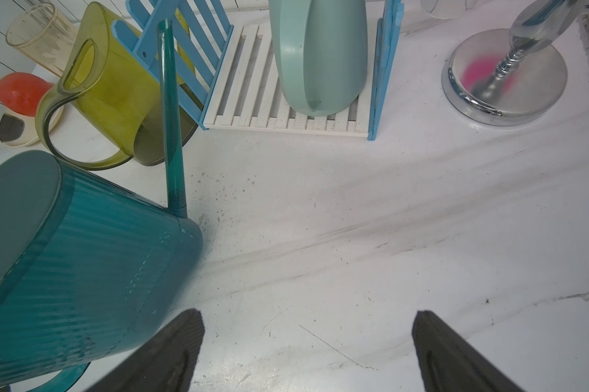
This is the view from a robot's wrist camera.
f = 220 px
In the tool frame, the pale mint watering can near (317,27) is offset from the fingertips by 0.2 in to the right, 5.1 in up and 7.9 in forward.
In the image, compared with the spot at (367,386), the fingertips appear higher.
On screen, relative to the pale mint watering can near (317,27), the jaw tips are lower.
